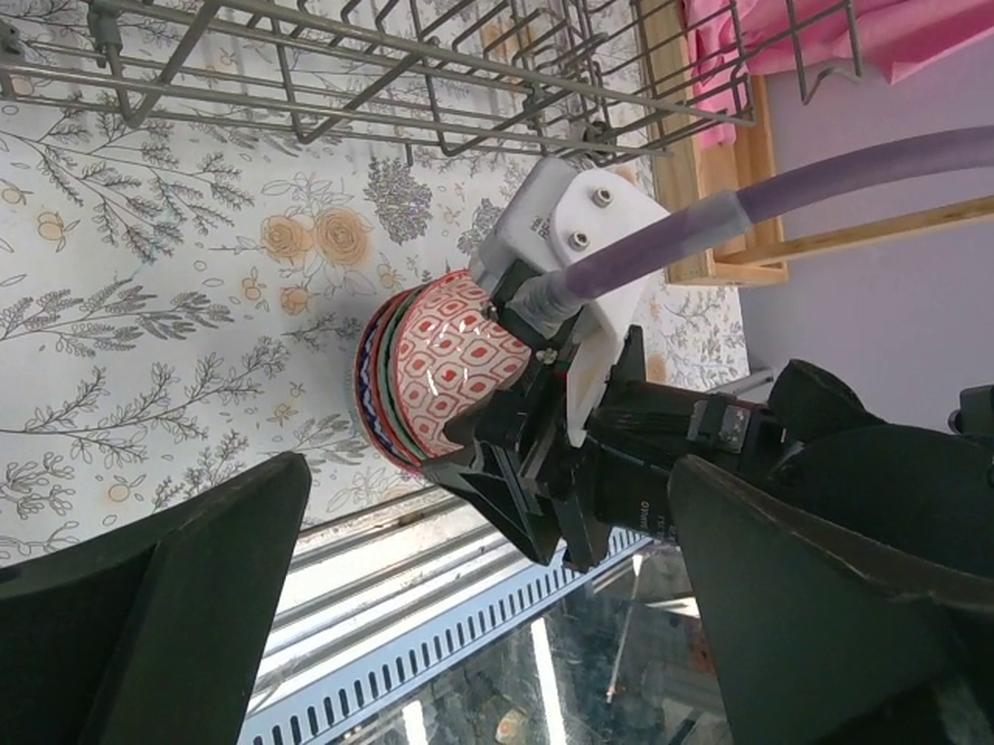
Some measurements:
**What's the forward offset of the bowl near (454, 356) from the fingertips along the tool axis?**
18.0 cm

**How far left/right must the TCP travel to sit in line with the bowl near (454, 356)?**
2.7 cm to the left

